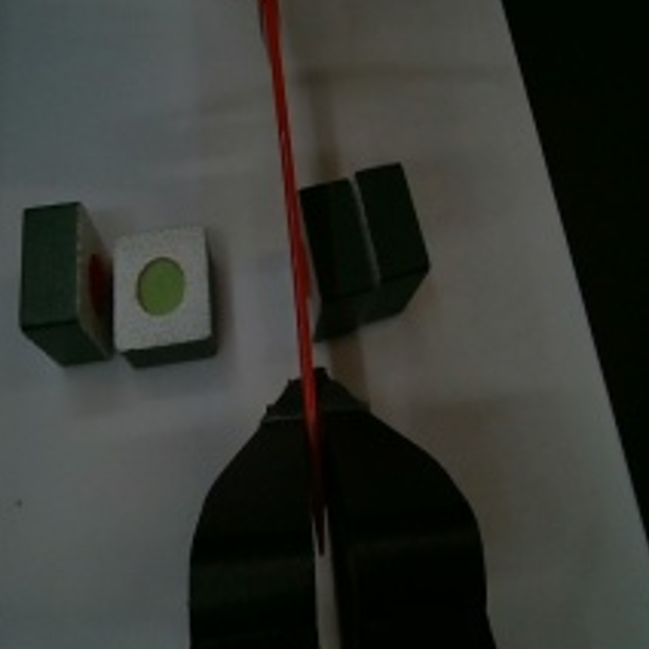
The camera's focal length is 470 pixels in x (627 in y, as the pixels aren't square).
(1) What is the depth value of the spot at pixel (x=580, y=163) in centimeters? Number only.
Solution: 23.3
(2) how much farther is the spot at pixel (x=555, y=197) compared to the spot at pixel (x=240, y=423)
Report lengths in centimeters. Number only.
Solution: 3.8
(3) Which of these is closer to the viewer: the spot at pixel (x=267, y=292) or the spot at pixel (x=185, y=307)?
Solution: spot at pixel (x=185, y=307)
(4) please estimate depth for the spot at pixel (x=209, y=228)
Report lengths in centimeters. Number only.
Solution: 20.8
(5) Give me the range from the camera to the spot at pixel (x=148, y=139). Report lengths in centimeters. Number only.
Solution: 21.5
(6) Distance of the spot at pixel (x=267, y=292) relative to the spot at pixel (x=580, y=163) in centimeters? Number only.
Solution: 15.7
